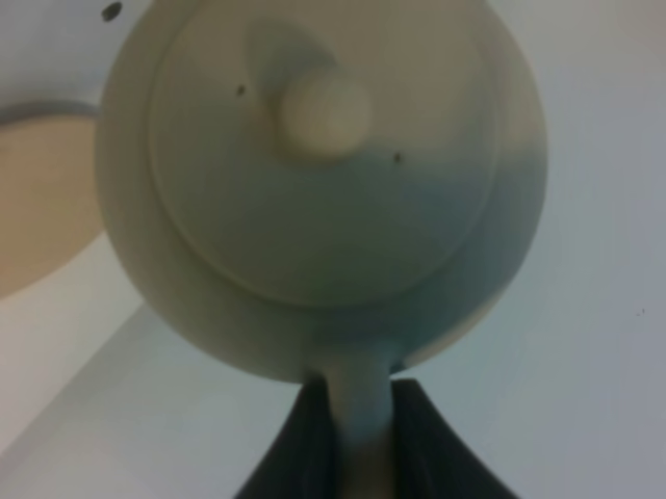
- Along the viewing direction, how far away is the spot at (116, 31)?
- 20.6 cm
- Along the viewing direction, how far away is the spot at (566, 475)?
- 39.2 cm
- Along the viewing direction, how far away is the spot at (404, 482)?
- 9.6 cm
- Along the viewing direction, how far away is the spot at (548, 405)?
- 38.5 cm
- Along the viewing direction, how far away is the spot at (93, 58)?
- 20.8 cm
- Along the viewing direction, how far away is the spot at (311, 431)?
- 9.5 cm
